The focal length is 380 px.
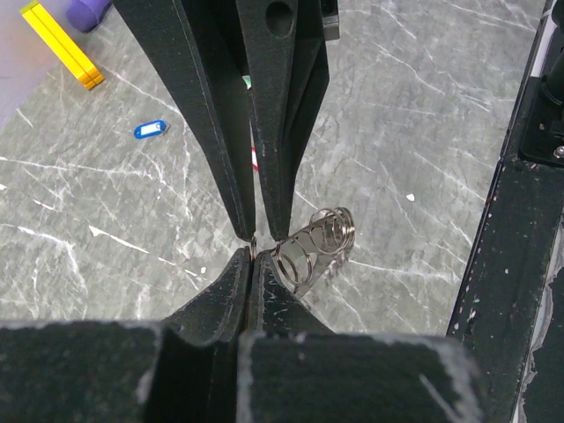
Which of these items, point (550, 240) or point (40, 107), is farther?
point (40, 107)

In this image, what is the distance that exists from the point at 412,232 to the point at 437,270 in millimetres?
47

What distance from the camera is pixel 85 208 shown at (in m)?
0.50

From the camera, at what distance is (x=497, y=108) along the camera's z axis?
1.478 ft

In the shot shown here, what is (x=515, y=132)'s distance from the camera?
1.412ft

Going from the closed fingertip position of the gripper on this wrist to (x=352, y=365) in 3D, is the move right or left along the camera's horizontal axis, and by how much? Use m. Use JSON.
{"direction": "right", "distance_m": 0.016}

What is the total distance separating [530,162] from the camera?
41.2cm

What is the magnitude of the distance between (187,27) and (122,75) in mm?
563

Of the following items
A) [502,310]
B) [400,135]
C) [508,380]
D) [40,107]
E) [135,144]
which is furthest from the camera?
[40,107]

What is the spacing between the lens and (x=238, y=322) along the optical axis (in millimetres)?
81

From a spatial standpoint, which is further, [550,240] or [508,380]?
[550,240]

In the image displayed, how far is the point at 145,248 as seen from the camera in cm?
45.5

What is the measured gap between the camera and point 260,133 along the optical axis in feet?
0.42

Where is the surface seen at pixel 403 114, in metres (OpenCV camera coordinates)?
(0.148, -0.120, 0.471)

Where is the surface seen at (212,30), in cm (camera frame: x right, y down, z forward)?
(-2.3, -6.1, 12.7)

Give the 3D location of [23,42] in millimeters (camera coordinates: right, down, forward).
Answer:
(-417, -272, 596)

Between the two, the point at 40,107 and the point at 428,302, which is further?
the point at 40,107

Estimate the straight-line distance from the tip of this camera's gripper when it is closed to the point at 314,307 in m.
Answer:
0.26

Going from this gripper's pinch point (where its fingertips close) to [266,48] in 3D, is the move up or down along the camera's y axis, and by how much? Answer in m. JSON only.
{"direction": "up", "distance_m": 0.067}

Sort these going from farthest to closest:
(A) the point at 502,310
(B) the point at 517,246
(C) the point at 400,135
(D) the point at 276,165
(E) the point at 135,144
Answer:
1. (E) the point at 135,144
2. (C) the point at 400,135
3. (B) the point at 517,246
4. (A) the point at 502,310
5. (D) the point at 276,165

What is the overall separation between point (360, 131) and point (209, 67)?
1.220 feet

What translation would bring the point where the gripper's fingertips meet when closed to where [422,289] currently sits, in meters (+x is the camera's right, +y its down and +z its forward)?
(0.149, 0.059, 0.229)

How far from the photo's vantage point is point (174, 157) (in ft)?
1.67

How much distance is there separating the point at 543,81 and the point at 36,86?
741 mm

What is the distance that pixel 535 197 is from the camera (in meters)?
0.39

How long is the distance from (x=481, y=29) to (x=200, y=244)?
18.06 inches

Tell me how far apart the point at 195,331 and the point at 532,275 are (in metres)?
0.39
